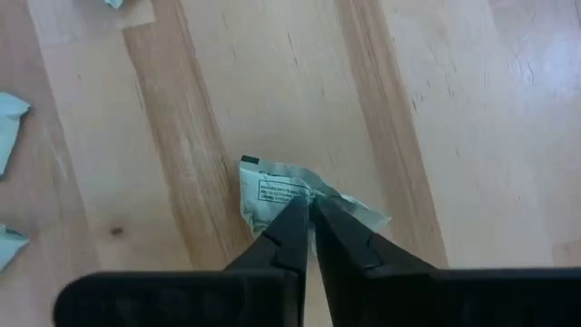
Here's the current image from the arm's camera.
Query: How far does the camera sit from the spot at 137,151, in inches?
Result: Roughly 4.4 inches from the viewpoint.
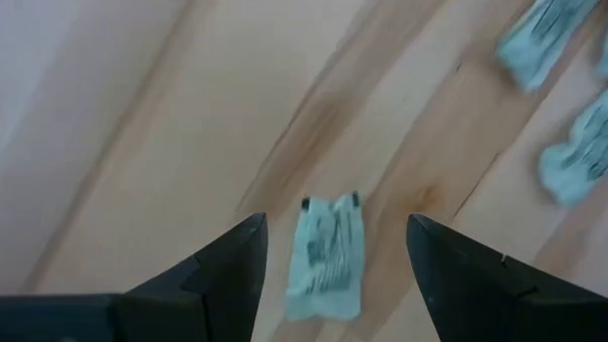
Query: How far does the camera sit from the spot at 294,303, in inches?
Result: Roughly 5.8 inches from the viewpoint.
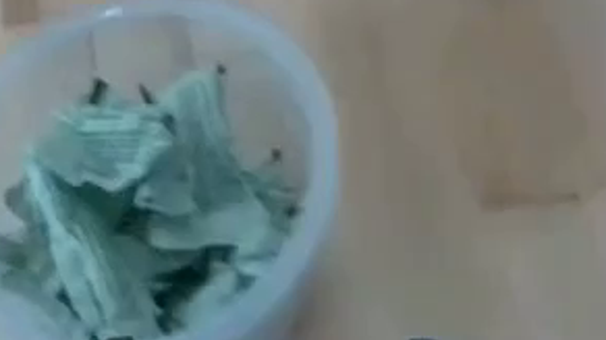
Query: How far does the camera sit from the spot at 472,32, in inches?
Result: Roughly 11.1 inches from the viewpoint.
